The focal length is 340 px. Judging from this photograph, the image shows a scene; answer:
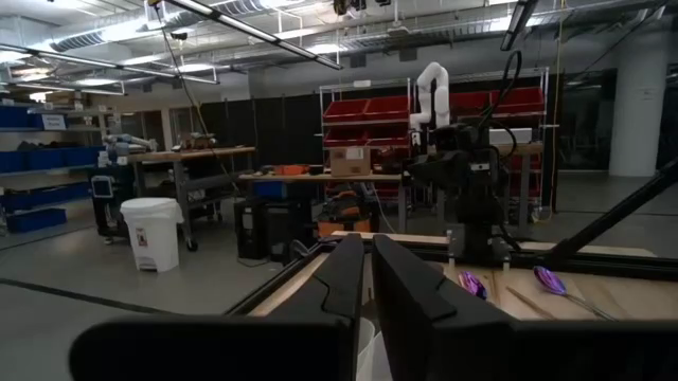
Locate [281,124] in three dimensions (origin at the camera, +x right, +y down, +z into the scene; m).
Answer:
(-0.814, -0.941, 4.638)

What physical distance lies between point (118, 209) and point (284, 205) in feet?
6.760

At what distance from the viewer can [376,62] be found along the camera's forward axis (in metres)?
5.207

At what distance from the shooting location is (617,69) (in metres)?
4.579

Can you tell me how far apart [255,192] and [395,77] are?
2.914 metres

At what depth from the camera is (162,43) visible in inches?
197.31

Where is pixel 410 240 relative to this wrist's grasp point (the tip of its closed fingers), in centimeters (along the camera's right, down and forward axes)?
(16.5, 10.0, 76.1)

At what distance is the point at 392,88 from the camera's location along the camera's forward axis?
4.584m

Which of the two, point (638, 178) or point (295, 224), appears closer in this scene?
point (295, 224)

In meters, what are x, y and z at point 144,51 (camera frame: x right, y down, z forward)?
(-2.951, -2.139, 5.091)

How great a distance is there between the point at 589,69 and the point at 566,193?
173.3cm

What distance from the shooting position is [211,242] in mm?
3892

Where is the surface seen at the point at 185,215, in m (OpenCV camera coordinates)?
(-1.638, 0.227, 3.599)

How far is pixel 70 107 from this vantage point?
4.888 metres

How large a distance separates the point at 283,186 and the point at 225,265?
36.43 inches

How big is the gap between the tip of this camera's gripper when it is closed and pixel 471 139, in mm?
597

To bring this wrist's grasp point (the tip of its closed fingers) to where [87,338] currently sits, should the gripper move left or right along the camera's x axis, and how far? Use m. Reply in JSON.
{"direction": "left", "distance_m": 0.036}

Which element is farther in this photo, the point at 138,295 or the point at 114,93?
the point at 114,93

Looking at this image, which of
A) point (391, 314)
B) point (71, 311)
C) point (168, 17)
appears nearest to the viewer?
point (391, 314)

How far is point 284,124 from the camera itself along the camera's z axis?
4.633 metres

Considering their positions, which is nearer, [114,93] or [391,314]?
[391,314]

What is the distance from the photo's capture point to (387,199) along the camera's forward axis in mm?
3511

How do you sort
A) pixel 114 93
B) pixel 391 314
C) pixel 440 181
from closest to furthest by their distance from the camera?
pixel 391 314, pixel 440 181, pixel 114 93

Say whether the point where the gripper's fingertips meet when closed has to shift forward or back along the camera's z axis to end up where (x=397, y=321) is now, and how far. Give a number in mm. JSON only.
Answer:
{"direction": "back", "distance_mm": 30}

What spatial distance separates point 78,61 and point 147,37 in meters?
1.098

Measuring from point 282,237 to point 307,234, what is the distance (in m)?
0.242

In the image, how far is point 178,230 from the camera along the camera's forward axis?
3688 mm
